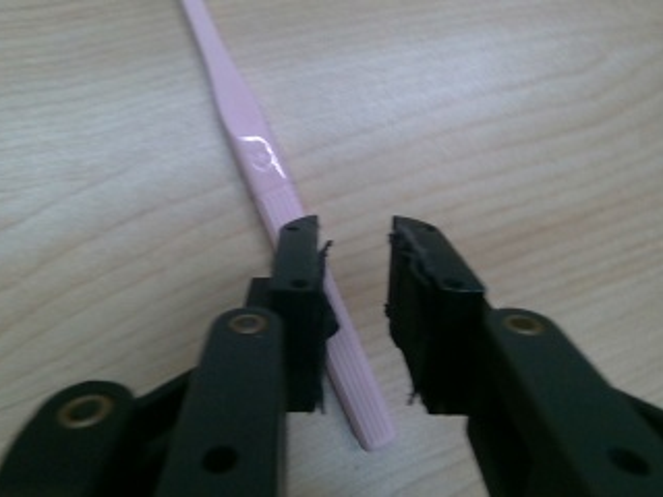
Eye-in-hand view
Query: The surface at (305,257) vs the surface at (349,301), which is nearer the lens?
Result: surface at (305,257)
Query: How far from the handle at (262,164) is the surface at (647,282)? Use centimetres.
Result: 14.0
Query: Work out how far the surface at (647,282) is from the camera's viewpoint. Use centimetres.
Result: 16.2
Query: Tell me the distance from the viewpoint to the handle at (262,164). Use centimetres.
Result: 13.3
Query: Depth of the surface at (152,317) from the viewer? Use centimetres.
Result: 12.7
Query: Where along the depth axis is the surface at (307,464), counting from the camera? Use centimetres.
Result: 13.7
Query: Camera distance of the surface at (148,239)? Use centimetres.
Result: 12.7
